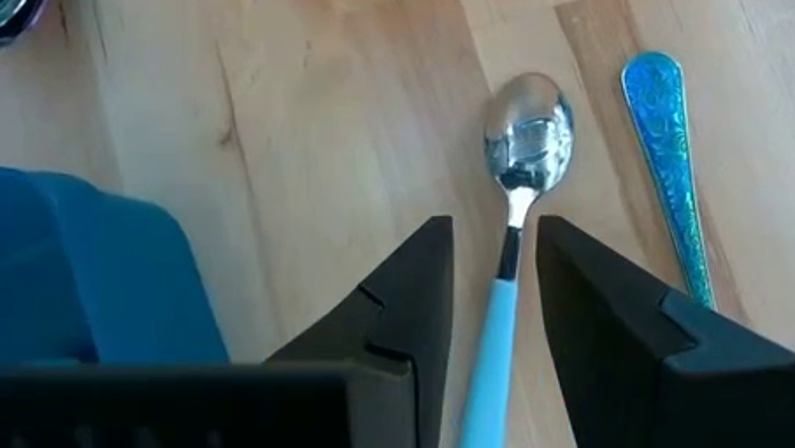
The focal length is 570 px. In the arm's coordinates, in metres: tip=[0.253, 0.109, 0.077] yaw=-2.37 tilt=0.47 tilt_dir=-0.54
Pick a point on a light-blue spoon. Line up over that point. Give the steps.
Light-blue spoon: pixel (520, 188)
Where the gripper would land: (519, 228)
Error right in the picture: about 0.001 m
Error up in the picture: about 0.013 m
Picture right, in the arm's axes = (cos(yaw), sin(yaw)) = (cos(-2.37), sin(-2.37)) = (-0.717, -0.697)
Picture up, in the arm's axes = (-sin(yaw), cos(yaw)) = (0.697, -0.717)
Move = error right * picture right + error up * picture up = 0.001 * (-0.717, -0.697) + 0.013 * (0.697, -0.717) = (0.008, -0.010) m
Goal = tip + move = (0.253, 0.109) + (0.008, -0.010) = (0.261, 0.099) m
Length of the move = sqrt(0.008^2 + (-0.010)^2) = 0.013 m
Lined up to begin with (within 0.02 m)? 0.013 < 0.02, so yes
